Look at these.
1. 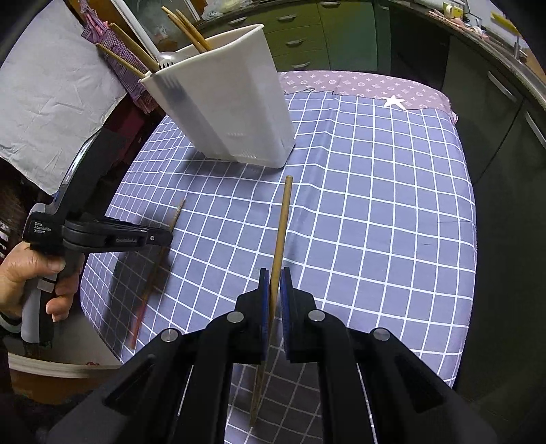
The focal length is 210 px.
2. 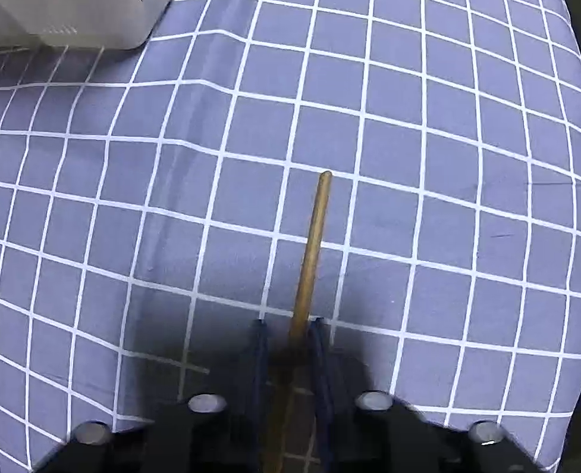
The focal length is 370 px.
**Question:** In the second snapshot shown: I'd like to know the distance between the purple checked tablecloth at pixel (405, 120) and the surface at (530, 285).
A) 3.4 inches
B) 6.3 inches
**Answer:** A

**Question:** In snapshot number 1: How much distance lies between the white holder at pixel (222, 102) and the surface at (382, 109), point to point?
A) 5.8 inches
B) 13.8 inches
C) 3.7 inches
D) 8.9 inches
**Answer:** D

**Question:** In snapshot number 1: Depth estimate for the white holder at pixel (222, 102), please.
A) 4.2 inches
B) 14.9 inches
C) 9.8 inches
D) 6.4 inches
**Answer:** D

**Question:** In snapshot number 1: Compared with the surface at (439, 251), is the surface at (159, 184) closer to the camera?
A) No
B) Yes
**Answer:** A

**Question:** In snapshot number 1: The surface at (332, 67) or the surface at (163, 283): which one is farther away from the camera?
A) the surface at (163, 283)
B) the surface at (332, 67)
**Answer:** B

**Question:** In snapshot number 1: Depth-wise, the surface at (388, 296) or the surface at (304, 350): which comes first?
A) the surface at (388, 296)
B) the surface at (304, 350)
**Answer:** B

